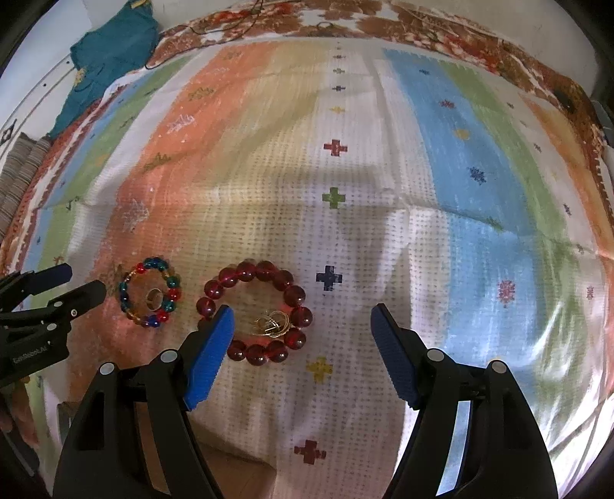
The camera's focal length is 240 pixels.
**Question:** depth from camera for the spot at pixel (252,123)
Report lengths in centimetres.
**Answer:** Around 21.3 cm

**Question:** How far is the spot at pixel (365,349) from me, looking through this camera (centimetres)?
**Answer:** Around 12.8 cm

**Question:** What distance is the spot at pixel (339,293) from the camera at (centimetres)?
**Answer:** Around 14.3 cm

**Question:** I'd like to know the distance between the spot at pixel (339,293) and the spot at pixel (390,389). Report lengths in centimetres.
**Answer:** Around 6.8 cm

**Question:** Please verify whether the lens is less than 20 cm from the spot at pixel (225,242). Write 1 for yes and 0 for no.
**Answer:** 1

